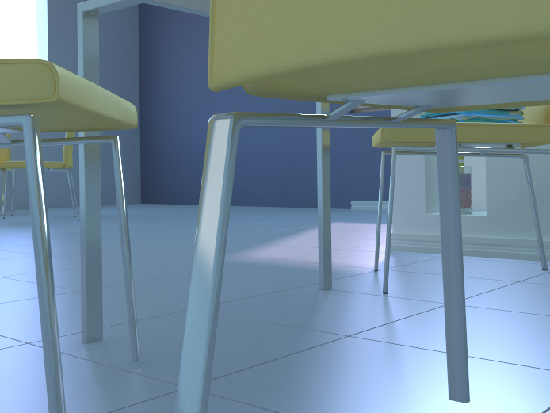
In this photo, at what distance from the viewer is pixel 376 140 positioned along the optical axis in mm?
1753

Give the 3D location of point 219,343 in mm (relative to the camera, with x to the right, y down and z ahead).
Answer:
(-88, 219, 1141)

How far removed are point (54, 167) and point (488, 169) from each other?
3.34 metres

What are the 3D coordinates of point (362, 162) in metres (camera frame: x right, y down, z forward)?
(0.64, -0.33, 5.13)

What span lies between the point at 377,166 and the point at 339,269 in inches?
124

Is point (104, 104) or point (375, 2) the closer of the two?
point (375, 2)

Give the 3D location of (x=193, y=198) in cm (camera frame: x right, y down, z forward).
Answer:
(-73, -7, 637)

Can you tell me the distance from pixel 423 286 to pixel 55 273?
3.37 ft

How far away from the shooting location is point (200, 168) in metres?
6.30

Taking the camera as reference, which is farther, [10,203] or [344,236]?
[10,203]

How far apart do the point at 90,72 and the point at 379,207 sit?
986 mm

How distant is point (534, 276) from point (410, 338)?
78 cm

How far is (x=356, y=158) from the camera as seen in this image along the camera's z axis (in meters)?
5.17

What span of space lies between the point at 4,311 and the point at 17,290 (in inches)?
10.9

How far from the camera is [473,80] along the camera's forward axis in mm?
461

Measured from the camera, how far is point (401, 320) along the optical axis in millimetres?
1288

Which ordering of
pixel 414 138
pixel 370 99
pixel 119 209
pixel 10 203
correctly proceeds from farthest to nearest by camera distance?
pixel 10 203 > pixel 414 138 > pixel 119 209 > pixel 370 99

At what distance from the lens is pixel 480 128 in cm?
153

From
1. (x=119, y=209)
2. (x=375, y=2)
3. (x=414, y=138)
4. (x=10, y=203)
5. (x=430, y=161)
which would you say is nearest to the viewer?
(x=375, y=2)

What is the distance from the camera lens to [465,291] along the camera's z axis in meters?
1.58

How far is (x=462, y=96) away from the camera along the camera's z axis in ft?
1.77

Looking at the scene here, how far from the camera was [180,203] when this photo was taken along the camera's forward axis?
649 centimetres

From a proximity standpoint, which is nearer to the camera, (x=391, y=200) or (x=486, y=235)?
(x=391, y=200)
